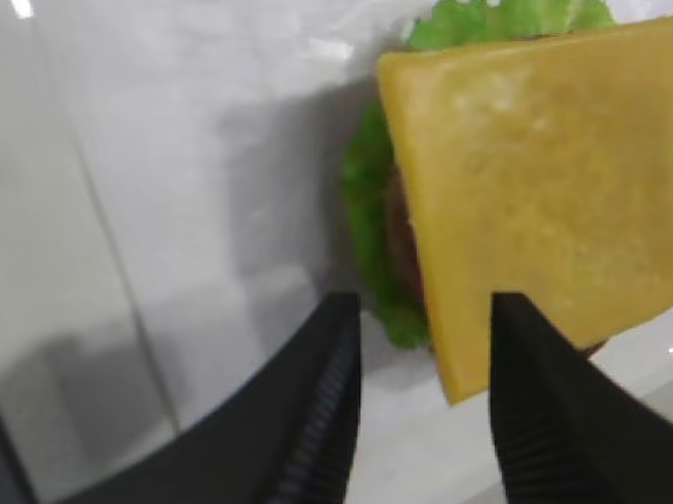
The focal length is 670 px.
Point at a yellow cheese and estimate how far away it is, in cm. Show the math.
Location: (547, 152)
Edges: (529, 41), (590, 345)
Size in the image = √((590 − 529)² + (345 − 41)²) = 310 px
Physical size ≈ 8.1 cm
Depth = focal length × physical size / size in the image = 670 × 8.1 / 310 = 17.5 cm
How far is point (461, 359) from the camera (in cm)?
16.0
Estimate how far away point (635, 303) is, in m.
0.18
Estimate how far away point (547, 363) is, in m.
0.09
